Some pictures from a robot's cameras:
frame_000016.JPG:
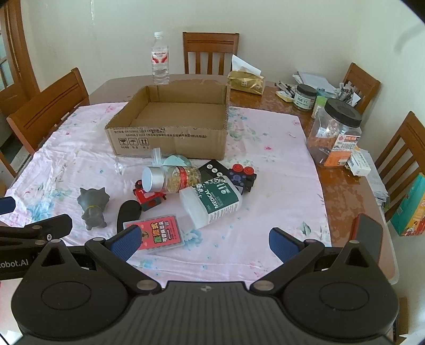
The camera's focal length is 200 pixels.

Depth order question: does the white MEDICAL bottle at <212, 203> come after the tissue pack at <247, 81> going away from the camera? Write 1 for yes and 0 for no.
0
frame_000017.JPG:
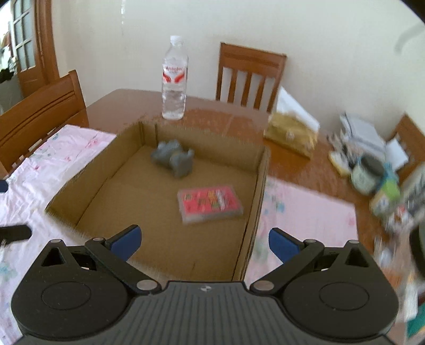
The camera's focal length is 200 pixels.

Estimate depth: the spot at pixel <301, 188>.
Roughly 35.7 cm.
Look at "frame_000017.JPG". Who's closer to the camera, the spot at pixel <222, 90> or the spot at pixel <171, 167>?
The spot at pixel <171, 167>.
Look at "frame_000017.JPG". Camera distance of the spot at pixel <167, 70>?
Roughly 40.0 cm.
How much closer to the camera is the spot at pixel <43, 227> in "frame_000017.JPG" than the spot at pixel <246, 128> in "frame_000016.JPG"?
24.0 cm.
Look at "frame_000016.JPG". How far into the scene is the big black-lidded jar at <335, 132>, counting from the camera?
Roughly 33.6 cm.
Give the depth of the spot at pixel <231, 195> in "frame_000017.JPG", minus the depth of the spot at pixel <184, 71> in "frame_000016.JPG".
-102.4 cm.
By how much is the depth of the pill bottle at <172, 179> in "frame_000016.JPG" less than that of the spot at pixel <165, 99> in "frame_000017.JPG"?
16.2 cm.
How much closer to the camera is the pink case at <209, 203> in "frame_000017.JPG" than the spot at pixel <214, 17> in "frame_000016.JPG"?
70.8 cm.
